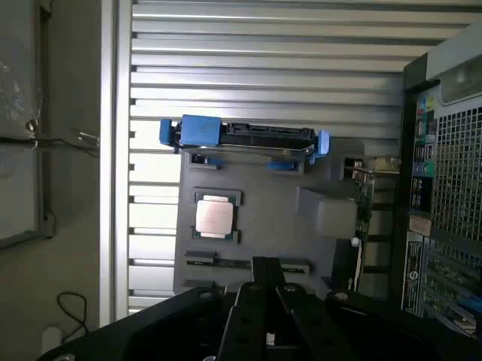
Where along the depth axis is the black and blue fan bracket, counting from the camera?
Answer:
20.5 cm
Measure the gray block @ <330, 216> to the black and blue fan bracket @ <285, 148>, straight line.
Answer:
6.1 cm
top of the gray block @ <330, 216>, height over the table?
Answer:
14.6 cm
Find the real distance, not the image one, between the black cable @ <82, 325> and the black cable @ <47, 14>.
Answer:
128.1 cm
